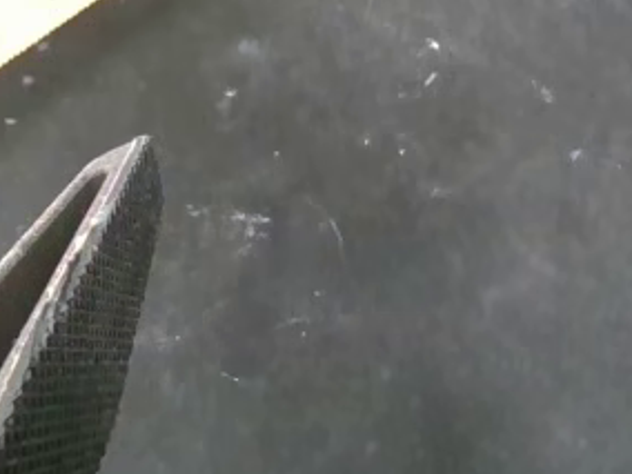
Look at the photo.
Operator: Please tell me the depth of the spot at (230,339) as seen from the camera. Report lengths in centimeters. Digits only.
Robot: 25.8
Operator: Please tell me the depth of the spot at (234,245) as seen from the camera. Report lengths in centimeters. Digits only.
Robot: 26.7
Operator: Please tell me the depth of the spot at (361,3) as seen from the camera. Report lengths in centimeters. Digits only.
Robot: 29.3
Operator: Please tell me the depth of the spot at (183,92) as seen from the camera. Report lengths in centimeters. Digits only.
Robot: 28.3
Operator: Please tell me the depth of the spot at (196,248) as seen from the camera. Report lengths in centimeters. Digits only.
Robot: 26.7
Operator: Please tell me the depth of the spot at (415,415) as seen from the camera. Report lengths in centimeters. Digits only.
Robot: 25.0
